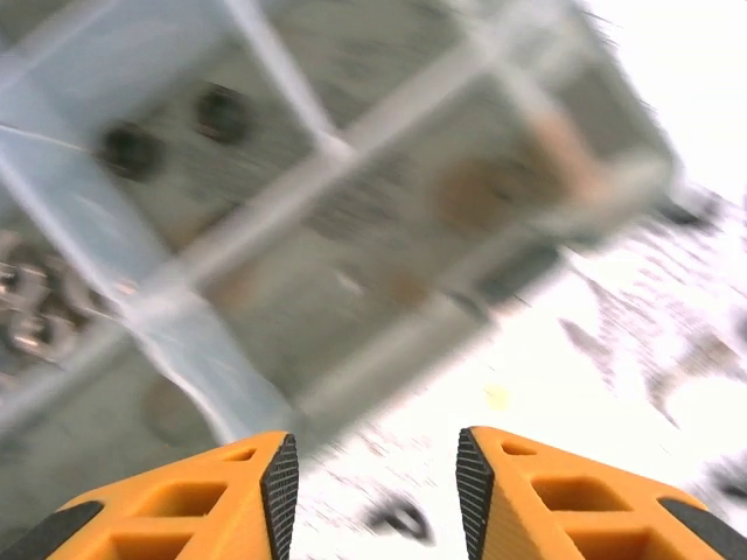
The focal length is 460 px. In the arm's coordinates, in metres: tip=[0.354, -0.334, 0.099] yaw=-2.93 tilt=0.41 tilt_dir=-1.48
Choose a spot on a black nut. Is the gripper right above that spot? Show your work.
Black nut: pixel (222, 105)
Going straight down, the gripper lands at: (365, 362)
Error right in the picture: about -0.051 m
Error up in the picture: about 0.098 m
Picture right, in the arm's axes = (cos(yaw), sin(yaw)) = (cos(-2.93), sin(-2.93)) = (-0.978, -0.210)
Picture up, in the arm's axes = (-sin(yaw), cos(yaw)) = (0.210, -0.978)
Move = error right * picture right + error up * picture up = -0.051 * (-0.978, -0.210) + 0.098 * (0.210, -0.978) = (0.070, -0.085) m
Target = tip + move = (0.354, -0.334) + (0.070, -0.085) = (0.424, -0.419) m
Length of the move = sqrt(0.070^2 + (-0.085)^2) = 0.110 m
Lined up (within 0.02 m)? 0.110 >= 0.02, so no
